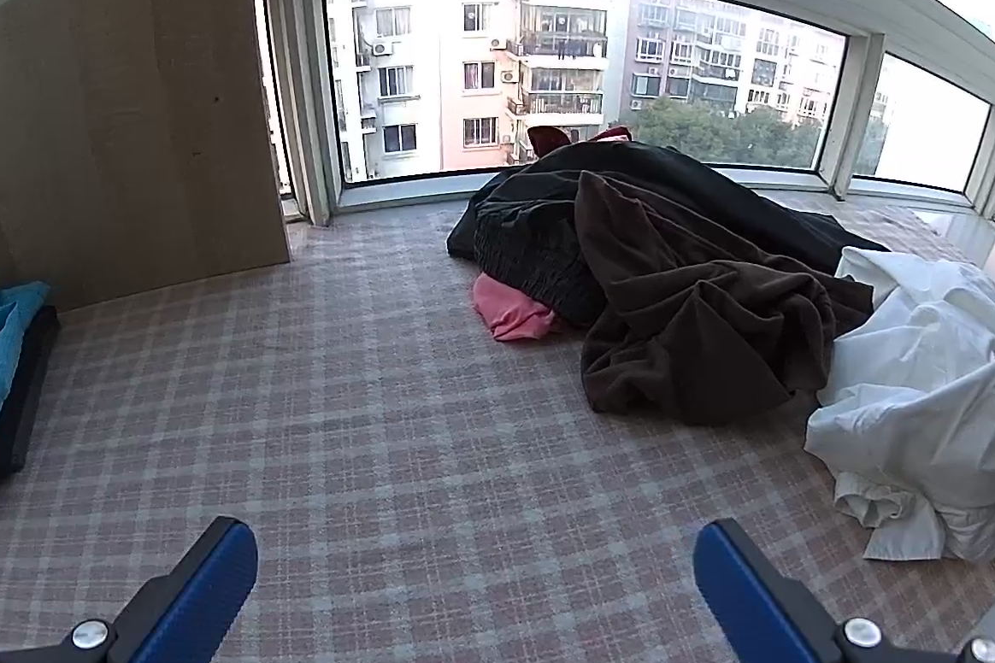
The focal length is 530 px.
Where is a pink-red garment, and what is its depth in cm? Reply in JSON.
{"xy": [511, 313], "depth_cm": 47.2}
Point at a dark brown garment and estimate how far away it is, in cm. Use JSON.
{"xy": [710, 329], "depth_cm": 36.5}
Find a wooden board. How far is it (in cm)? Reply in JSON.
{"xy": [84, 143], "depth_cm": 42.5}
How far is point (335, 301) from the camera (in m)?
0.52
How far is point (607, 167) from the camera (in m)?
0.51
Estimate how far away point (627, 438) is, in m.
0.39
